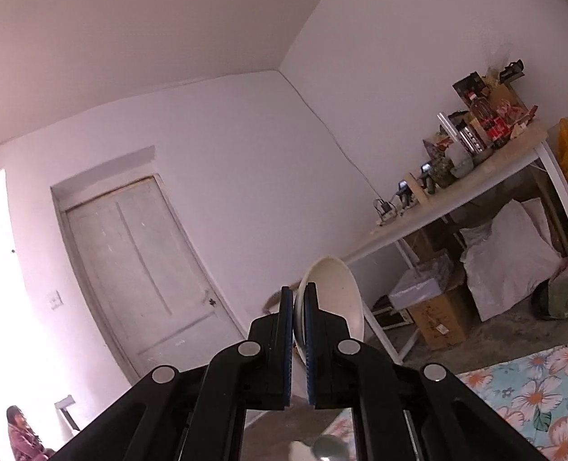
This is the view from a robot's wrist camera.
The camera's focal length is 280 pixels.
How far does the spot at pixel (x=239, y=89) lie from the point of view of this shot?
Depth: 2.5 m.
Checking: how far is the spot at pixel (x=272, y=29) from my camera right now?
The camera is 2.1 m from the spot at pixel (x=272, y=29).
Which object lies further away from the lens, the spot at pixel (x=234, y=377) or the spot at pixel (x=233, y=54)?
the spot at pixel (x=233, y=54)
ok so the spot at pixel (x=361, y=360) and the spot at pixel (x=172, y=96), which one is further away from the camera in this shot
The more distant is the spot at pixel (x=172, y=96).
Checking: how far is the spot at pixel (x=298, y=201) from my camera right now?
2.2 m or so.
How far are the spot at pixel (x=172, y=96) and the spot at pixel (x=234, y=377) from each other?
roughly 2.6 m
